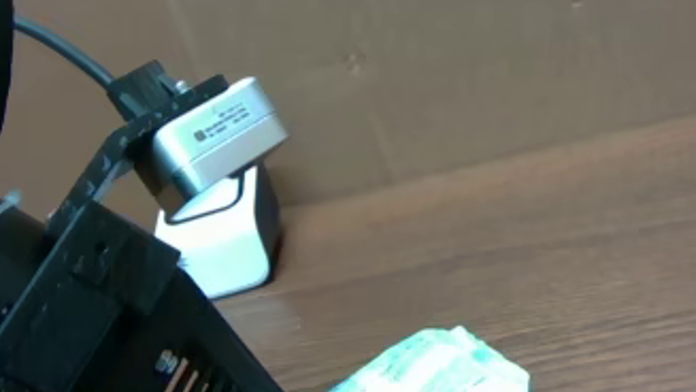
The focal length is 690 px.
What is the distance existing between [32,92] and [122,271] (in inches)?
23.54

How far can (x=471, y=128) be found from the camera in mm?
612

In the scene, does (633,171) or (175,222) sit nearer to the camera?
(633,171)

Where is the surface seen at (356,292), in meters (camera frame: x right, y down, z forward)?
(0.006, 0.070, 0.498)

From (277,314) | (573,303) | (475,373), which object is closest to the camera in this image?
(475,373)

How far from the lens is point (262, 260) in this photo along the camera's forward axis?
545 mm

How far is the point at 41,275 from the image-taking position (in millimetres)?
162

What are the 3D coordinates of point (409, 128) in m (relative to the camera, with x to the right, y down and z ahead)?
(0.056, -0.060, 0.625)

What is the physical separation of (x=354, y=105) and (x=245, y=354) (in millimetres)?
452

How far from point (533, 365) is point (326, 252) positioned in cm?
24.0

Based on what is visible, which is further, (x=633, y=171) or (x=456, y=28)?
(x=456, y=28)

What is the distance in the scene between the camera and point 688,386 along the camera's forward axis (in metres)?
0.317

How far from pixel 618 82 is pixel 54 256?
510 millimetres

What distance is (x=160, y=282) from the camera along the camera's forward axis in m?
0.178

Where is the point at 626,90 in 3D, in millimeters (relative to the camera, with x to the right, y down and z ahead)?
(231, -87, 569)

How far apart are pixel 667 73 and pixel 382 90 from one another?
23.6cm

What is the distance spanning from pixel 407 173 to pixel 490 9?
0.165 metres

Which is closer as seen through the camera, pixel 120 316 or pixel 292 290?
pixel 120 316

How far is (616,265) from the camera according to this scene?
42.1 cm

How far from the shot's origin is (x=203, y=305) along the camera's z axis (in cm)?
18.9

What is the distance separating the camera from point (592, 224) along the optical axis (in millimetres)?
469

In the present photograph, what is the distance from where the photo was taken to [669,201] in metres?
0.463

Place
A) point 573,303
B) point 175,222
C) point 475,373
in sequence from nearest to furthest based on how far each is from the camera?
1. point 475,373
2. point 573,303
3. point 175,222
